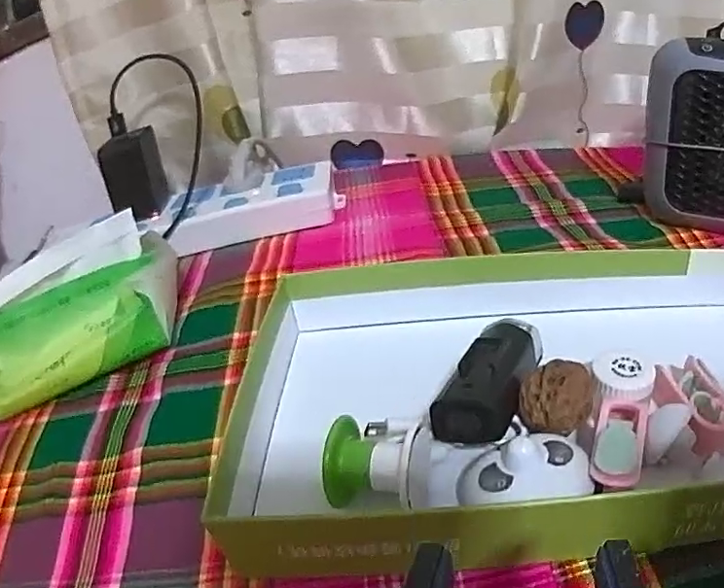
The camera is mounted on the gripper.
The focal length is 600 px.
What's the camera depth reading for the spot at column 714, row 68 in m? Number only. 0.302
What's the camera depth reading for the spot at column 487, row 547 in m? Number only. 0.170
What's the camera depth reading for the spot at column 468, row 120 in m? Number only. 0.511
